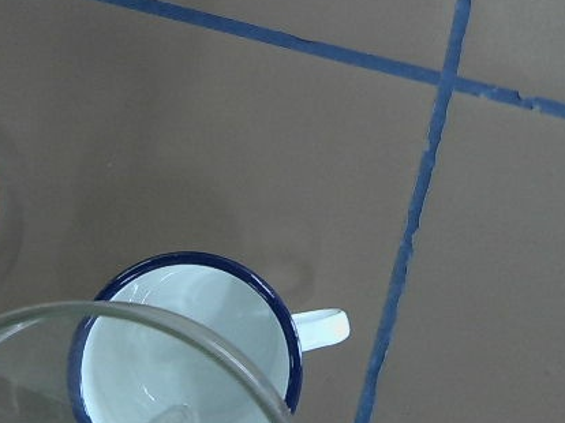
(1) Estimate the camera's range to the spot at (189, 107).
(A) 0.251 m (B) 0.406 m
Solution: (B)
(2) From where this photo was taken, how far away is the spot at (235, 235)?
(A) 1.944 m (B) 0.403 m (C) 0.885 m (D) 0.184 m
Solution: (B)
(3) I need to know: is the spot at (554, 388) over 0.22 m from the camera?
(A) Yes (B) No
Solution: (A)
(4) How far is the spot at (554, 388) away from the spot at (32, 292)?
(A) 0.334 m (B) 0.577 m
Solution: (A)
